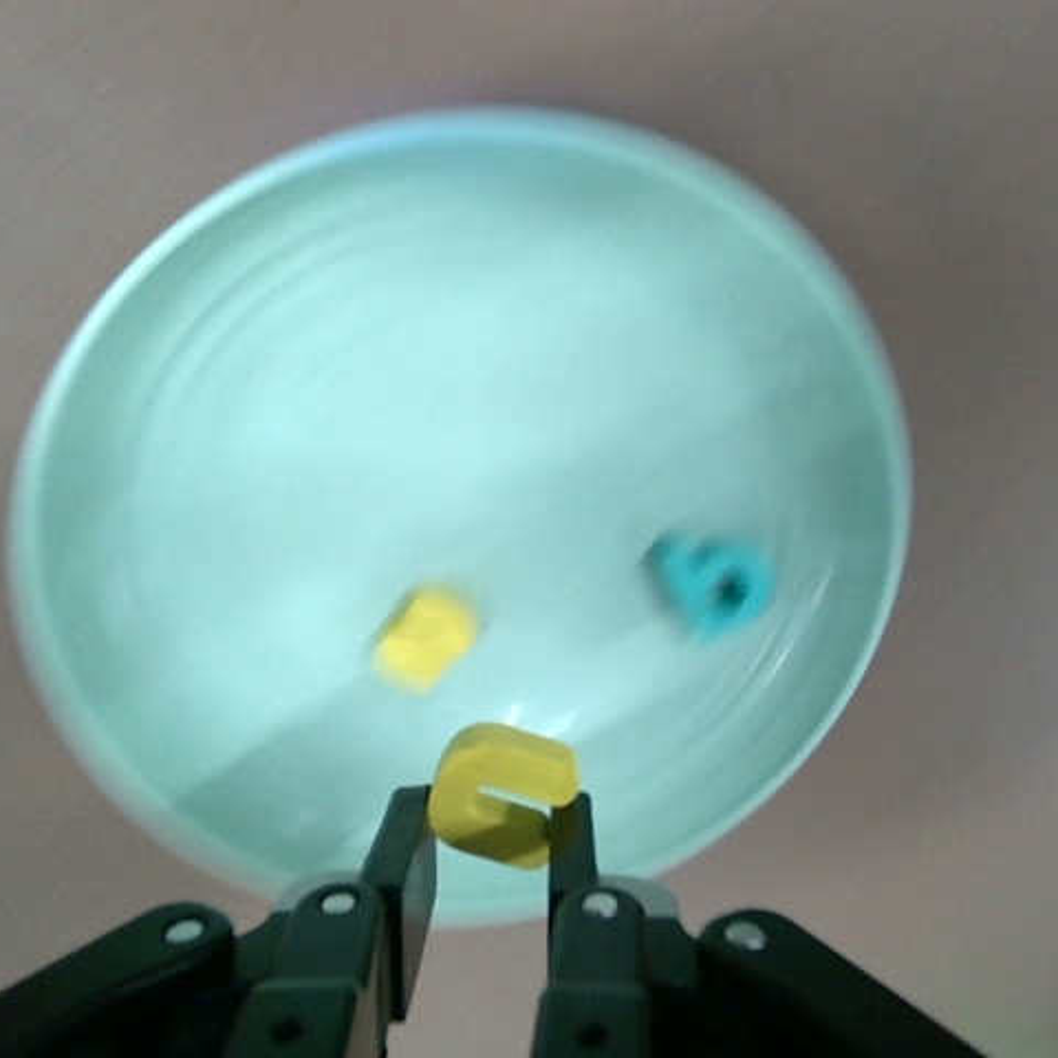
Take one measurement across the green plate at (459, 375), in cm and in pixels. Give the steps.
Physical size ≈ 19.4 cm
Edge pixels: (10, 516), (909, 479)
Size in pixels = √((909 − 10)² + (516 − 479)²) = 900 px
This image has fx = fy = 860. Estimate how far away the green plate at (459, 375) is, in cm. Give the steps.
Depth = focal length × physical size / size in pixels = 860 × 19.4 / 900 = 18.5 cm
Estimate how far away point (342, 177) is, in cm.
16.1
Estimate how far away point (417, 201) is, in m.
0.173
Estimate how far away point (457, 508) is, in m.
0.208
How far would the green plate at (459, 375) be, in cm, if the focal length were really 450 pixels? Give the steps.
Depth = focal length × physical size / size in pixels = 450 × 19.4 / 900 = 9.7 cm
